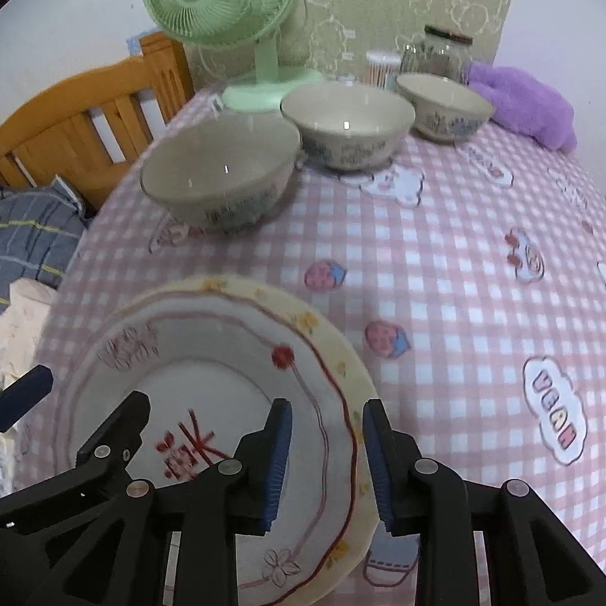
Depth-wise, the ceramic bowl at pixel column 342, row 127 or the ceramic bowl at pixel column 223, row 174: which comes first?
The ceramic bowl at pixel column 223, row 174.

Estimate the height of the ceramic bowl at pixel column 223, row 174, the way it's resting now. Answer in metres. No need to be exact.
Approx. 0.07 m.

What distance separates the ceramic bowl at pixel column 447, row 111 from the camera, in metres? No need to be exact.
Approx. 0.24 m.

